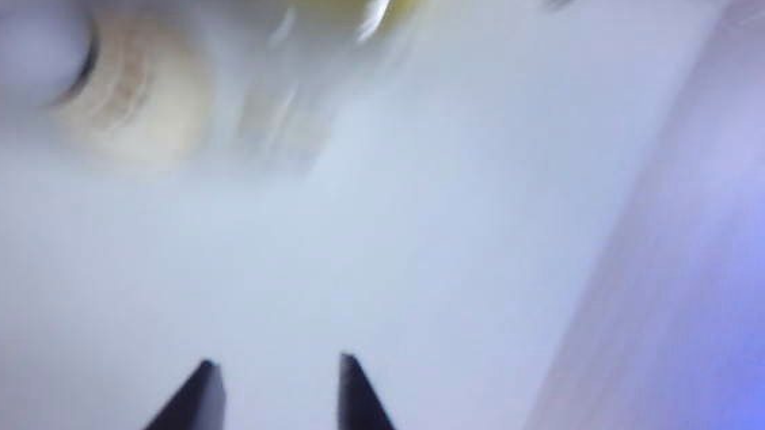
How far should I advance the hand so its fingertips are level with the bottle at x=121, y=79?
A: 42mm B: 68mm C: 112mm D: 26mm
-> C: 112mm
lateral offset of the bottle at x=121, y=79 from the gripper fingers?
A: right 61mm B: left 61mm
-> B: left 61mm
